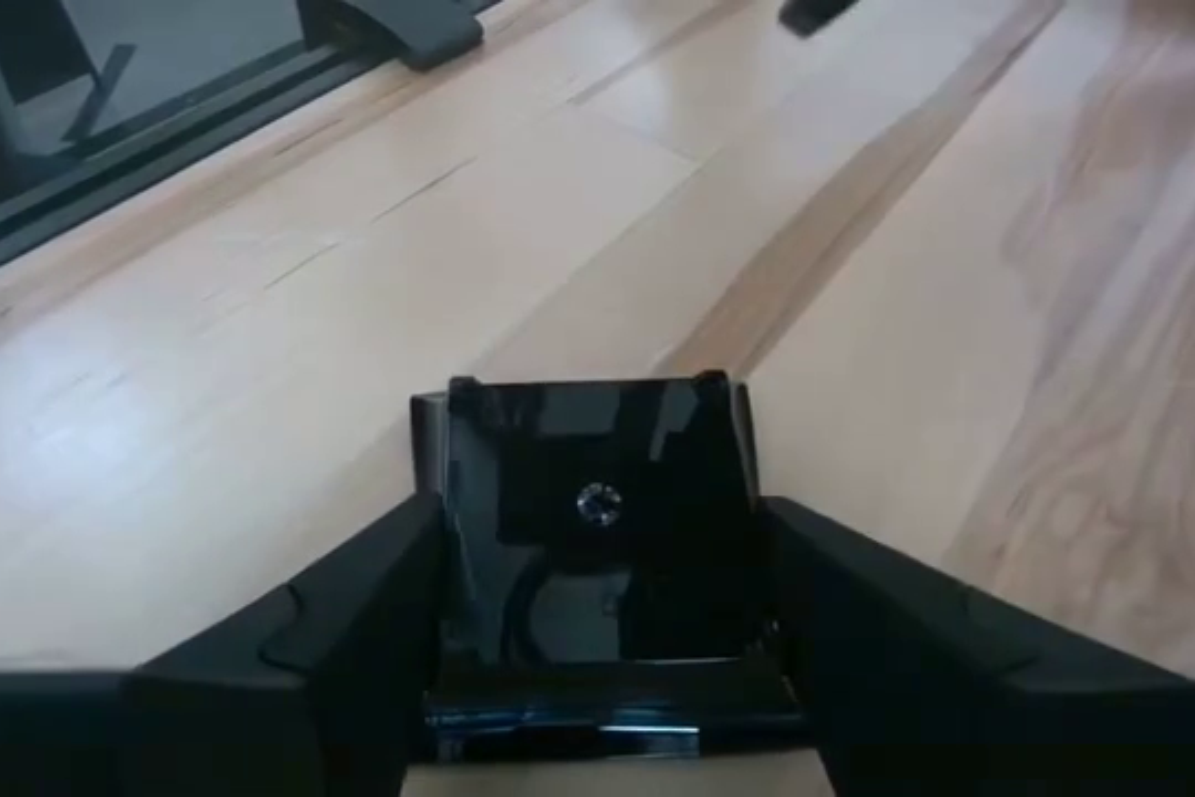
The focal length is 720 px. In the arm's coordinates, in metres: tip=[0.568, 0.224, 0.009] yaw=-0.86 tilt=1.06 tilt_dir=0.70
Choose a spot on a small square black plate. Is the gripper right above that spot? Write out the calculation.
Small square black plate: pixel (594, 521)
Going straight down, the gripper lands at: (602, 524)
Gap right in the image ≈ -0.002 m
Gap up in the image ≈ -0.001 m
Image right, in the arm's axes = (cos(yaw), sin(yaw)) = (cos(-0.86), sin(-0.86)) = (0.652, -0.758)
Image up, in the arm's axes = (-sin(yaw), cos(yaw)) = (0.758, 0.652)
Move = gap right × image right + gap up × image up = -0.002 × (0.652, -0.758) + (-0.001) × (0.758, 0.652) = (-0.002, 0.001) m
New position = tip + move = (0.568, 0.224) + (-0.002, 0.001) = (0.566, 0.225) m
Distance to move = √((-0.002)² + 0.001²) = 0.002 m
Lined up (within 0.02 m)? 0.002 < 0.02, so yes
